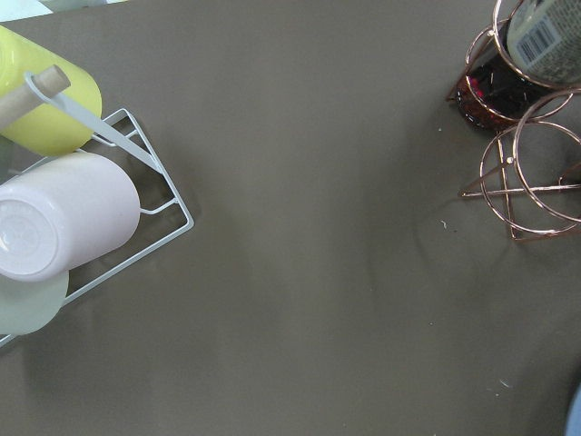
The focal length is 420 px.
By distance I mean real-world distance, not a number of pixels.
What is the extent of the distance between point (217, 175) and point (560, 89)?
27.6 centimetres

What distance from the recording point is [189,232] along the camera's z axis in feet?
1.283

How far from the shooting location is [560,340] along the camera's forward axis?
35.4 centimetres

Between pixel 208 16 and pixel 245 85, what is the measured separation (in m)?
0.083

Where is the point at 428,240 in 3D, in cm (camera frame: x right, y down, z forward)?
(12.1, 1.7, 37.3)

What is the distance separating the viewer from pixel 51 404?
14.95 inches

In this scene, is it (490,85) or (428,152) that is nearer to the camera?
(490,85)

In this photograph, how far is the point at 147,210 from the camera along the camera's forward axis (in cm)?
37.8

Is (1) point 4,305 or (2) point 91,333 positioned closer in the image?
(1) point 4,305

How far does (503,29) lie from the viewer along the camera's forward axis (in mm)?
295

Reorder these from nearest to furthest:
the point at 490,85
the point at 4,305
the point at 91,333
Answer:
the point at 4,305 < the point at 490,85 < the point at 91,333

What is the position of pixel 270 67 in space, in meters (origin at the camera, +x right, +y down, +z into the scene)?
(-0.020, -0.147, 0.406)

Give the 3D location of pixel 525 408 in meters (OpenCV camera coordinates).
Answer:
(0.194, 0.156, 0.349)

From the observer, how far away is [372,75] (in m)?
0.397

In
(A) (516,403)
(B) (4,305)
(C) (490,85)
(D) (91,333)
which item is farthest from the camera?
(D) (91,333)

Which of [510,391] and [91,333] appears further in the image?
[91,333]

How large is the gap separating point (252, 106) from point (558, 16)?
252 millimetres

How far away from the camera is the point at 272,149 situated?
39.5 cm

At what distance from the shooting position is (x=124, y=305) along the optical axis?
38.7 cm

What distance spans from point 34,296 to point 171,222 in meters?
0.137

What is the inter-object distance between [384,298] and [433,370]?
72mm

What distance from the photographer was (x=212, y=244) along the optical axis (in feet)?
1.272

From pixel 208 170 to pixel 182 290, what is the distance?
113mm
